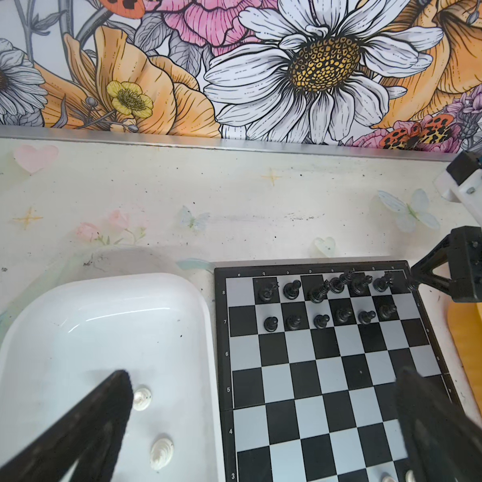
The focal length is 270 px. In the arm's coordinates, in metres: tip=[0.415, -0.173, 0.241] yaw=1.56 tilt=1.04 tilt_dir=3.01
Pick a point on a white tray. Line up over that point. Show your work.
White tray: at (98, 317)
Going straight down, the gripper lands at: (220, 406)
Gap right in the picture ≈ -0.135 m
Gap up in the picture ≈ 0.078 m
Picture right, in the arm's axes = (cos(yaw), sin(yaw)) = (cos(1.56), sin(1.56)) = (0.011, 1.000)
Picture up, in the arm's axes = (-sin(yaw), cos(yaw)) = (-1.000, 0.011)
Move = gap right · picture right + gap up · picture up = -0.135 · (0.011, 1.000) + 0.078 · (-1.000, 0.011) = (-0.079, -0.134) m
New position = tip + move = (0.415, -0.173) + (-0.079, -0.134) = (0.336, -0.307) m
Length of the move = √((-0.079)² + (-0.134)²) = 0.156 m
Lined up already (within 0.02 m)? 0.156 ≥ 0.02, so no
